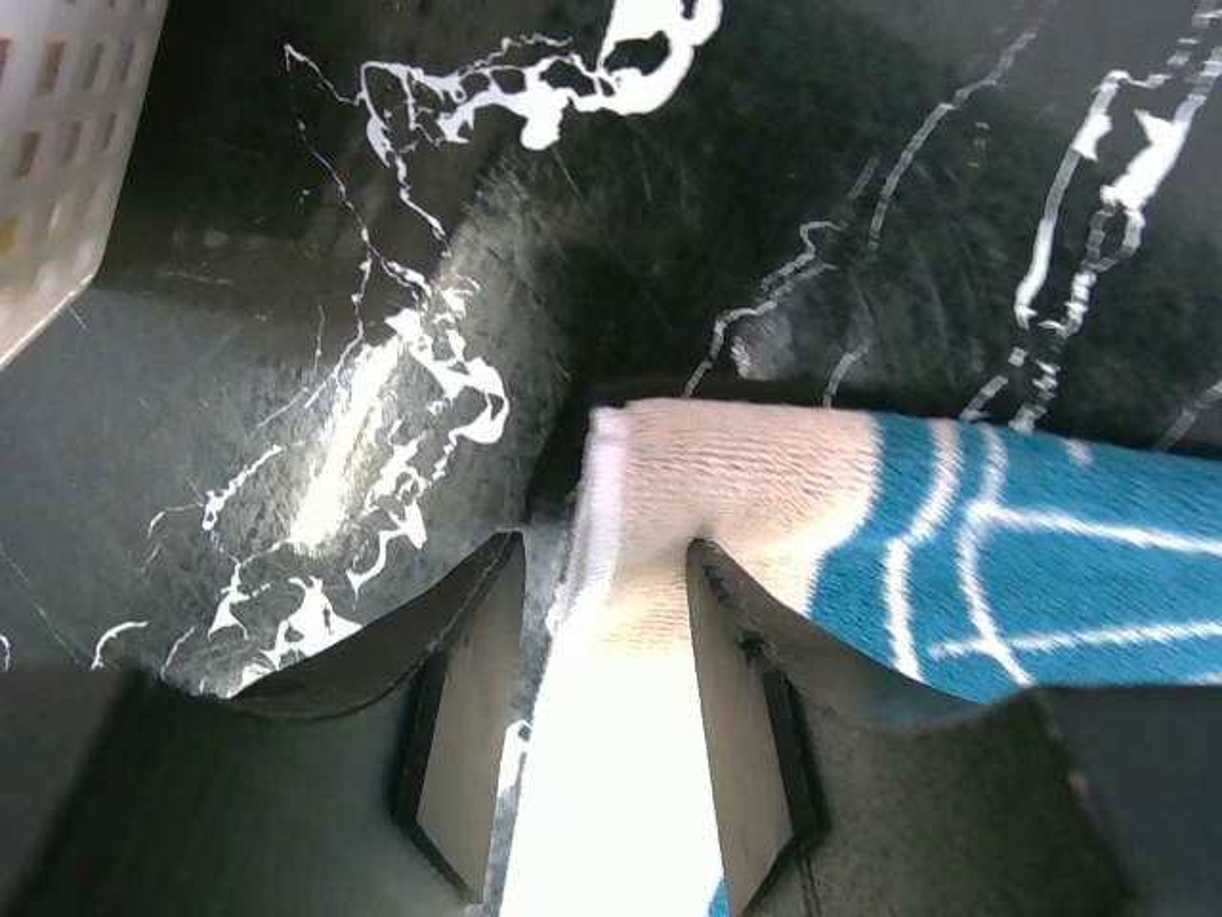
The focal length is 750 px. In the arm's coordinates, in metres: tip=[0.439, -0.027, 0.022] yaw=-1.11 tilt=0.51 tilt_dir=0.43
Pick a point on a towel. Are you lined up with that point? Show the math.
Towel: pixel (995, 562)
Going straight down, the gripper lands at: (604, 554)
Offset right in the image ≈ 0.080 m
Offset up in the image ≈ 0.001 m
Image right, in the arm's axes = (cos(yaw), sin(yaw)) = (cos(-1.11), sin(-1.11)) = (0.445, -0.896)
Image up, in the arm's axes = (-sin(yaw), cos(yaw)) = (0.896, 0.445)
Move = offset right · image right + offset up · image up = 0.080 · (0.445, -0.896) + 0.001 · (0.896, 0.445) = (0.036, -0.071) m
New position = tip + move = (0.439, -0.027) + (0.036, -0.071) = (0.475, -0.098) m
Length of the move = √(0.036² + (-0.071)²) = 0.080 m
Lined up (within 0.02 m)? 0.080 ≥ 0.02, so no
